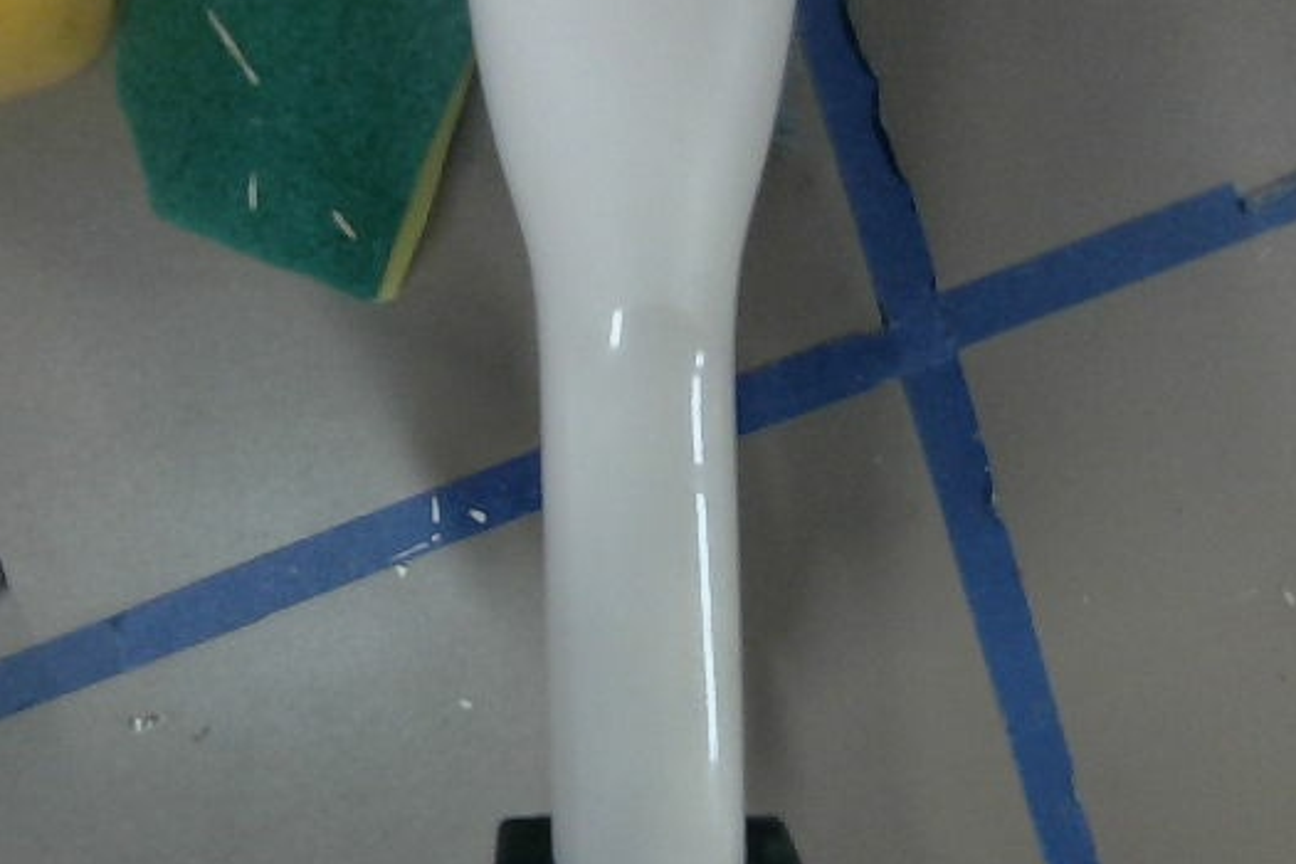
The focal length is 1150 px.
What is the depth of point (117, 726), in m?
0.196
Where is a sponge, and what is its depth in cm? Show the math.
Location: (294, 53)
Edges: (119, 90), (465, 90)
Apparent size = 465 - 119 = 346 px
Real size ~ 5.1 cm
Depth = focal length * real size / apparent size = 1150 * 5.1 / 346 = 17.0 cm
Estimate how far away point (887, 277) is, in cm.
18.2
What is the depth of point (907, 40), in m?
0.173
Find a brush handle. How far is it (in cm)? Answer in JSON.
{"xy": [630, 3], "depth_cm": 13.2}
